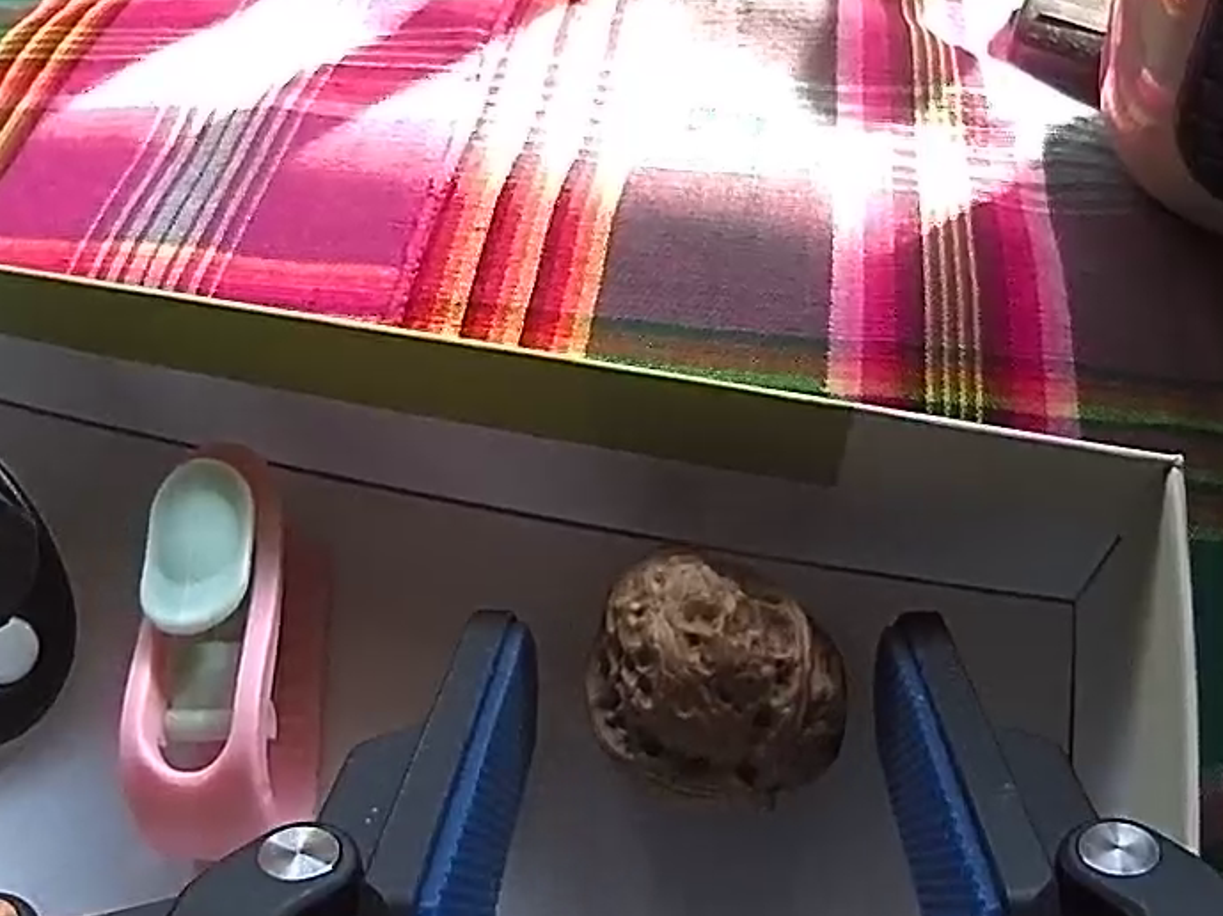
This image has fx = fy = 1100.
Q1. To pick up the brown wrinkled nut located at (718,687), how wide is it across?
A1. ~0.027 m

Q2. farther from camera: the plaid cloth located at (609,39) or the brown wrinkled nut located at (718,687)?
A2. the plaid cloth

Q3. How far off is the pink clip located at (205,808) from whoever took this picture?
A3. ~0.103 m

